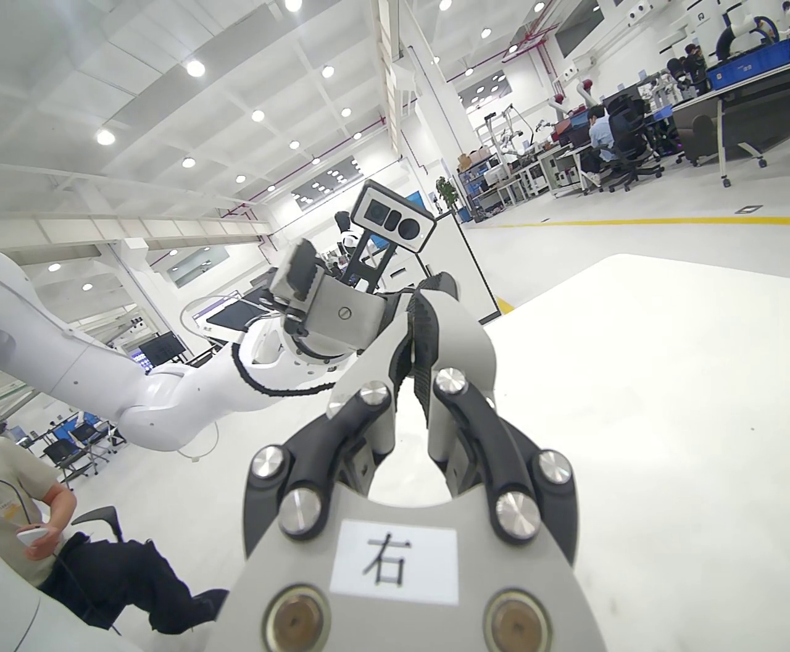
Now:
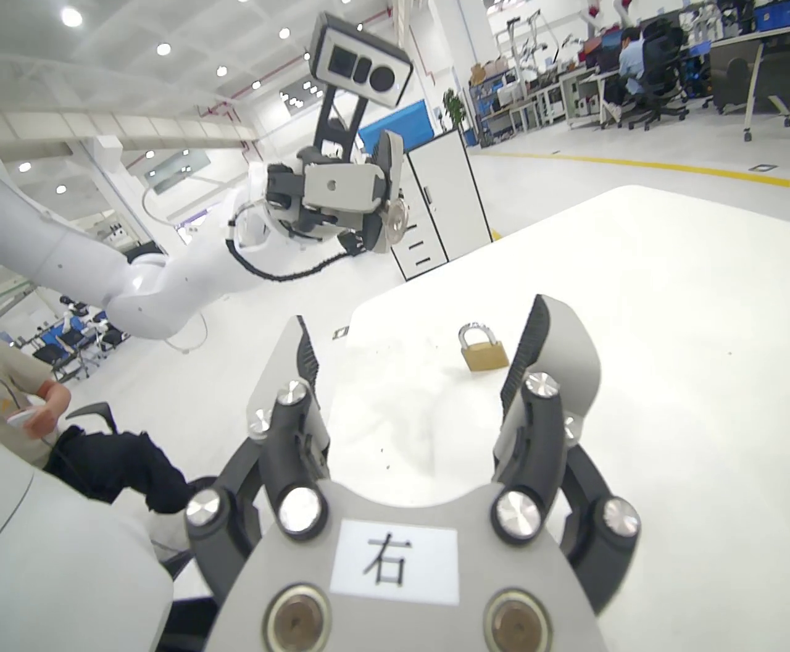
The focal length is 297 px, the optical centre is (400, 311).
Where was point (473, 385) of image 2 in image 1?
hidden
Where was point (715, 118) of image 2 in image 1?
[690, 171]
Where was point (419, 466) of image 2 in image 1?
hidden
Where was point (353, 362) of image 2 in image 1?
hidden
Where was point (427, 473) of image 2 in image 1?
hidden
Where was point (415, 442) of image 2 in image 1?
hidden
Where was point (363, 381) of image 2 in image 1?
[378, 479]
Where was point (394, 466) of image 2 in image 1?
hidden
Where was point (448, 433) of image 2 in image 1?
hidden
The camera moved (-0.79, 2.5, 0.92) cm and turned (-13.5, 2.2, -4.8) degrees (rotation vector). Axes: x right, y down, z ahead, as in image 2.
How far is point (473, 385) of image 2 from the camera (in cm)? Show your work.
Match in image 1: hidden, so can't triangulate
Estimated depth ≈ 31.7 cm
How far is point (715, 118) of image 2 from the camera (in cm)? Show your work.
Match in image 1: (690, 171)
Lens distortion: too large to triangulate
Estimated depth ≈ 246.6 cm
